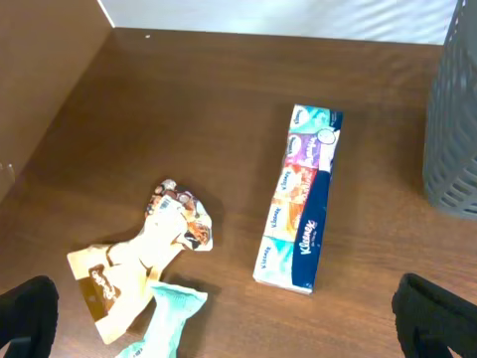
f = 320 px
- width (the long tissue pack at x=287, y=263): 3 inches
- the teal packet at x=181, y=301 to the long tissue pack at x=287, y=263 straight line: 6 inches
